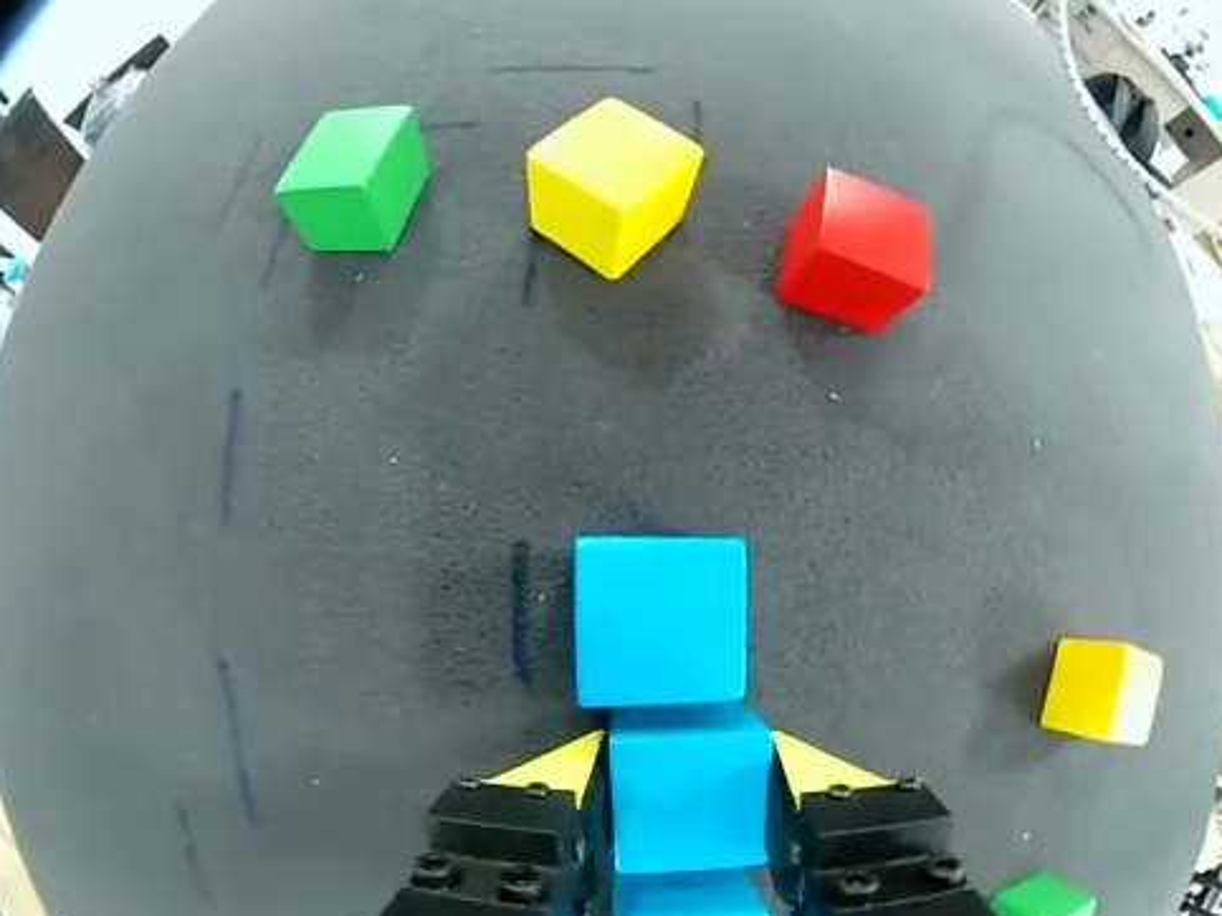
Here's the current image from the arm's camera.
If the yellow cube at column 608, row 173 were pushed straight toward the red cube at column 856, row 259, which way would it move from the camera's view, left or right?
right
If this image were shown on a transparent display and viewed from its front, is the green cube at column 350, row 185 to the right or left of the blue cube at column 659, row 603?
left
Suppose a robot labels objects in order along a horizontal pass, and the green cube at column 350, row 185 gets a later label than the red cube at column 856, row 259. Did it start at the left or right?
right
